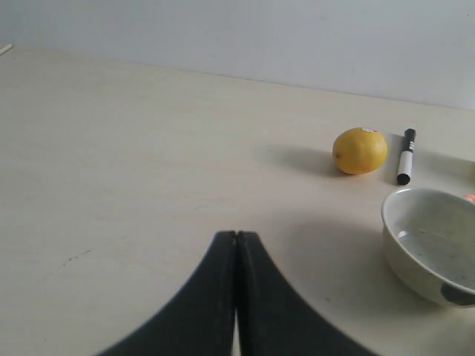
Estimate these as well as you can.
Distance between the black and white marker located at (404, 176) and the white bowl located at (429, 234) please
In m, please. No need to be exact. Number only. 0.10
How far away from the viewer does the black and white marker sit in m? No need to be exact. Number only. 0.46
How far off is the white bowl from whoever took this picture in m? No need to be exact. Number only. 0.38
